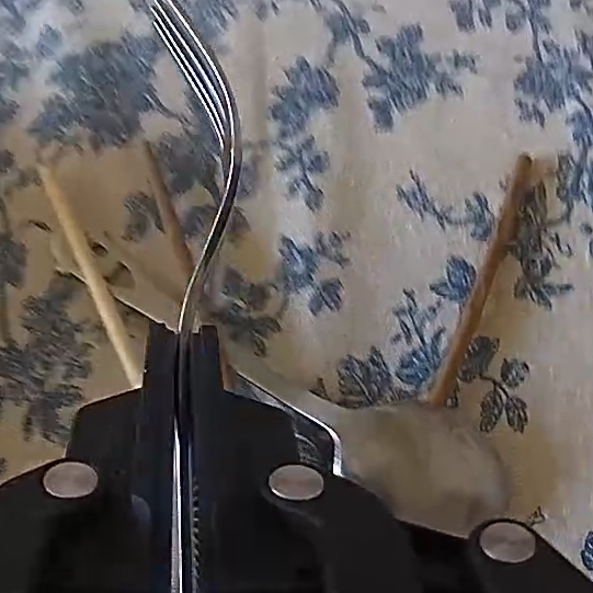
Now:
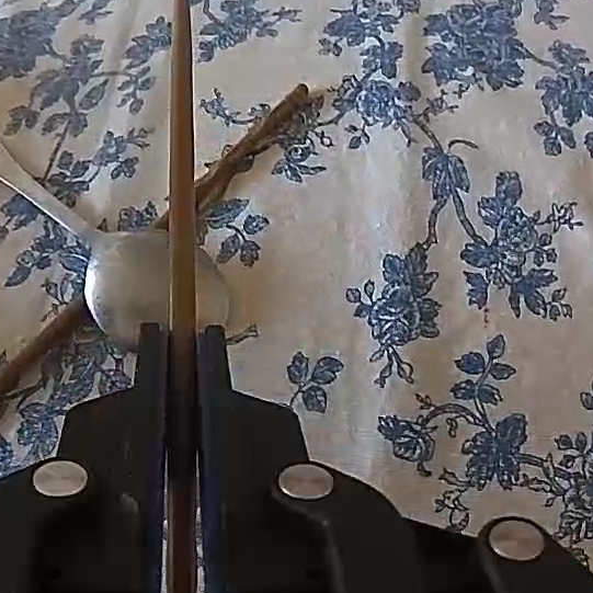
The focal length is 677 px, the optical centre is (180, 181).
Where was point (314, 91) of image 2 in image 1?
[534, 176]
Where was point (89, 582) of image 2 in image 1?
on the gripper
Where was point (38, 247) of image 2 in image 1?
hidden
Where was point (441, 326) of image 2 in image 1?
out of view
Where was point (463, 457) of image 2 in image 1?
out of view
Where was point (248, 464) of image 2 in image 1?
on the gripper
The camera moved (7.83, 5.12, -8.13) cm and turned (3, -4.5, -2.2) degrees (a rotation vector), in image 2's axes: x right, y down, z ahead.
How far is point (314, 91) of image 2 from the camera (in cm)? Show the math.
In image 1: (534, 176)
Lens distortion: too large to triangulate
Depth ~ 27.7 cm
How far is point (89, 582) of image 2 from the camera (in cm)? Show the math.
In image 1: it moves with the camera, so can't triangulate
Depth ~ 6.7 cm
